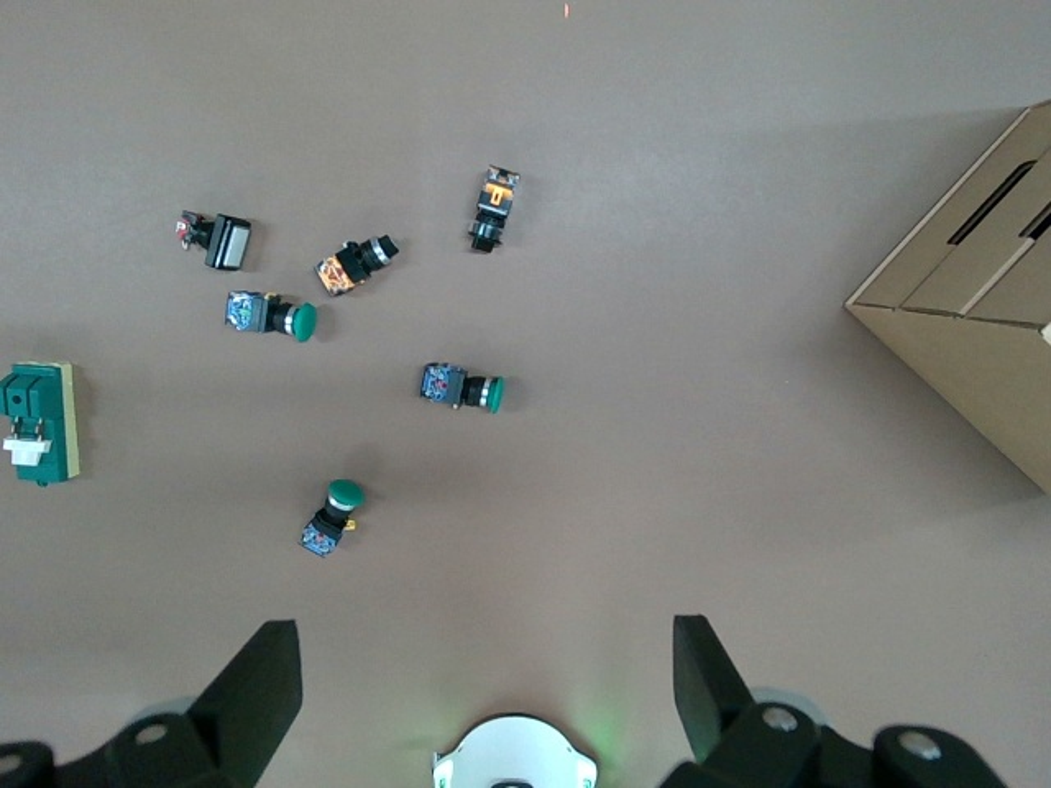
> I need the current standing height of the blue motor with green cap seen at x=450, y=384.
3.1 centimetres
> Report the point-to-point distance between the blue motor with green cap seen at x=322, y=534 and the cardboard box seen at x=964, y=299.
60.5 centimetres
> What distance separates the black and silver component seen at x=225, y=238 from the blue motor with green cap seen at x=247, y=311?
6.9 centimetres
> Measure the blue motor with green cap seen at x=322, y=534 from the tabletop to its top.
3.4 centimetres
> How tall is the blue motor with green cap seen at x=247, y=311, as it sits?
3.1 centimetres
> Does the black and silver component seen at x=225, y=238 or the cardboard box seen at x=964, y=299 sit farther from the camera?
The black and silver component
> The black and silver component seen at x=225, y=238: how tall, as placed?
3.2 centimetres
